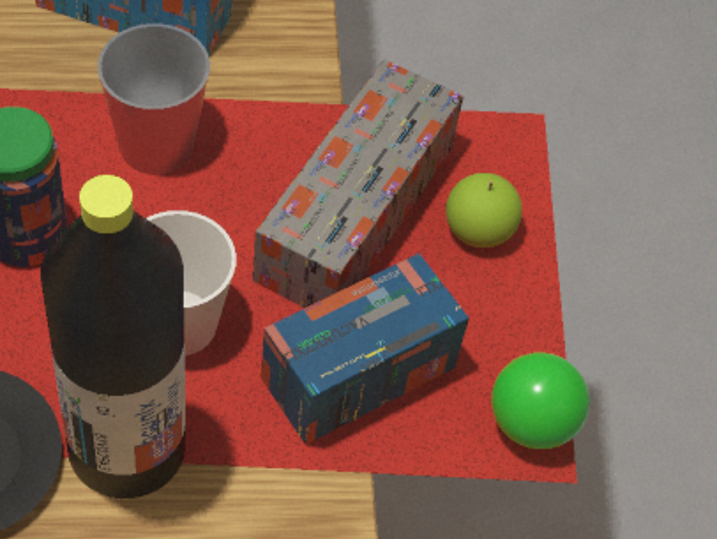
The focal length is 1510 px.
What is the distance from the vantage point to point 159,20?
1.304 metres

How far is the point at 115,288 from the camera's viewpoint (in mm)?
882

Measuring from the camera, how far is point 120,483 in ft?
3.501

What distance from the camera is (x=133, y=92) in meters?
1.251

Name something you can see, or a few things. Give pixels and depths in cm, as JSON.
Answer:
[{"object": "box", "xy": [355, 186], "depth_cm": 117.6}]

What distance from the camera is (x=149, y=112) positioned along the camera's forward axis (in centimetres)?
116.5
